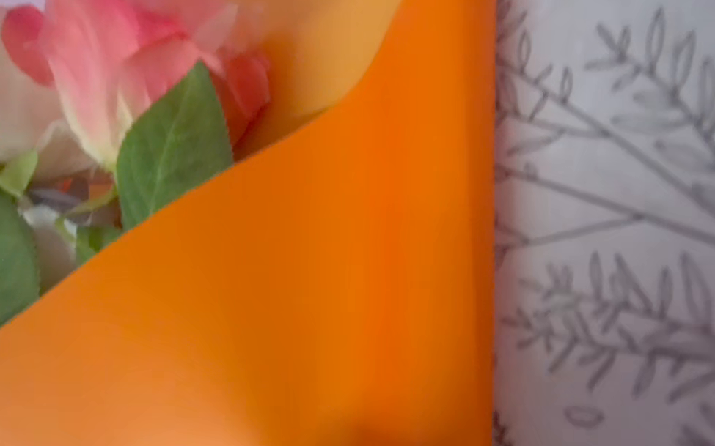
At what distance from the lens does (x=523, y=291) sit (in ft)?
0.280

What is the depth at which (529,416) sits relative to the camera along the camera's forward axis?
8.0 centimetres

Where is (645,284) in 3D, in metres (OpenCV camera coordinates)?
(0.040, 0.008, 0.074)

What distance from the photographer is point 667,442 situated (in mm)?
68

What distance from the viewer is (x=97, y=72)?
119 millimetres

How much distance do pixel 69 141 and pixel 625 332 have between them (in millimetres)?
161

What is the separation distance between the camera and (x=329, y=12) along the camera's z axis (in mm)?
139

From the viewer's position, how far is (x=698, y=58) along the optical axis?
7.8cm

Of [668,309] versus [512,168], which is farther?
[512,168]

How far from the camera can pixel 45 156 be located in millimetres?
155

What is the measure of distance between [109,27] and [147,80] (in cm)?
1.3

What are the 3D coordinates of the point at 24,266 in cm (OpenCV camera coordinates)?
(-11.0, 1.3, 15.2)

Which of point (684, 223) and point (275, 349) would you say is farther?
point (275, 349)

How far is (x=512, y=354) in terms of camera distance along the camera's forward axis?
0.275 ft

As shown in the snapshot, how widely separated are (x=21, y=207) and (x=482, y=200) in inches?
5.80

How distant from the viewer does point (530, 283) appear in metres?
0.085

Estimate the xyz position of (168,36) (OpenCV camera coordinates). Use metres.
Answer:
(-0.046, -0.042, 0.117)

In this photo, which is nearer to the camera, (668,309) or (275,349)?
(668,309)

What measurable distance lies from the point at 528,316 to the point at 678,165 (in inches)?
1.15

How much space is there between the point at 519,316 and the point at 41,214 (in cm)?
14.7
